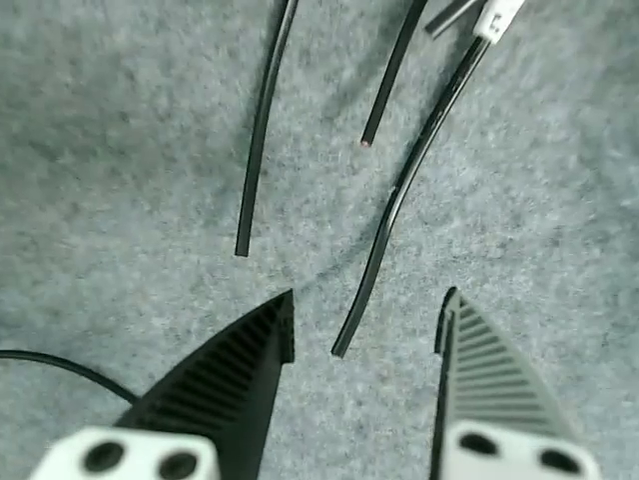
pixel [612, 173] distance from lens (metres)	0.168
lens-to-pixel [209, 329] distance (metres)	0.198
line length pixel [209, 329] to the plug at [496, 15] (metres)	0.162
